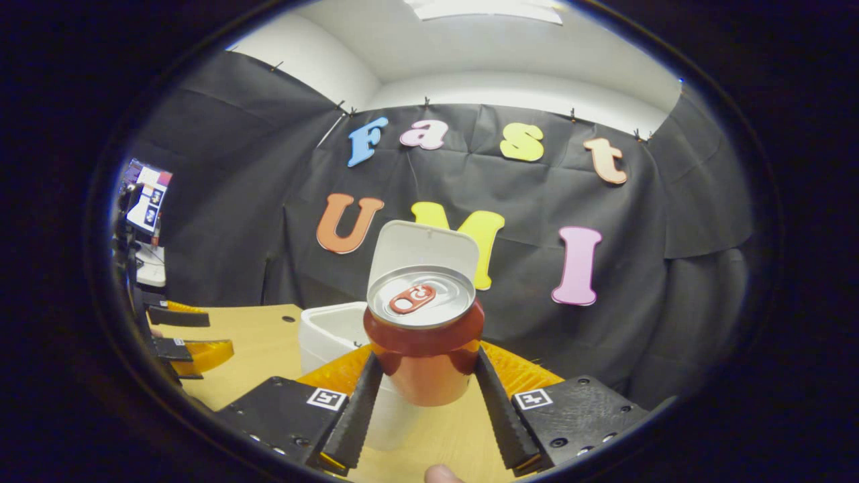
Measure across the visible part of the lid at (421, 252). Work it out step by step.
Physical size ≈ 19.7 cm
Edge pixels: (374, 253), (479, 252)
Size in the image = sqrt((479 - 374)^2 + (253 - 252)^2) = 105 px
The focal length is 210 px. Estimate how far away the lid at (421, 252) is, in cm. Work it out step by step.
Distance from the camera = focal length * physical size / size in the image = 210 * 19.7 / 105 = 39.4 cm
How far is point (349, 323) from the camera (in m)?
0.366
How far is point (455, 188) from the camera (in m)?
0.804
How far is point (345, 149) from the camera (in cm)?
104.5
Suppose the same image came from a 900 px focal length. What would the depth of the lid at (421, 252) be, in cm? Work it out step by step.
Distance from the camera = focal length * physical size / size in the image = 900 * 19.7 / 105 = 168.9 cm
